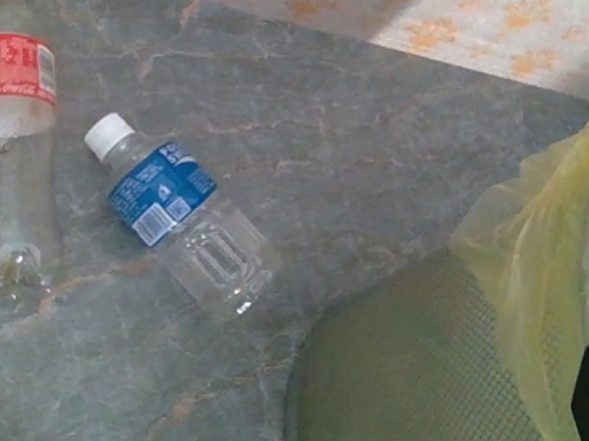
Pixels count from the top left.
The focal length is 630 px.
1. Which side of the photo is the yellowish bag at (536, 240) on, left or right?
1) left 2) right
2)
2. If the robot turns its camera a little to the left, does the yellowish bag at (536, 240) move toward the middle of the view?
1) yes 2) no
2)
